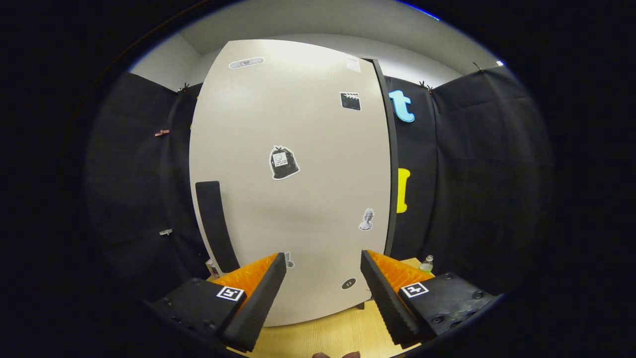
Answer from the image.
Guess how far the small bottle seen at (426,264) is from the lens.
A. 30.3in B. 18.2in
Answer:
B
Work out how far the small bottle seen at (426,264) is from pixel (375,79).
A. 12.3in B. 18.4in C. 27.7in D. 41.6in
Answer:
C
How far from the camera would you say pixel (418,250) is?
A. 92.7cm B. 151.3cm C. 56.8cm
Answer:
A
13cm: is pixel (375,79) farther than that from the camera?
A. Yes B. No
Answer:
A
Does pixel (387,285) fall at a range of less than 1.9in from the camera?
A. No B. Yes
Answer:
A
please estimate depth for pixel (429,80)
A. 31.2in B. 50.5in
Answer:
A
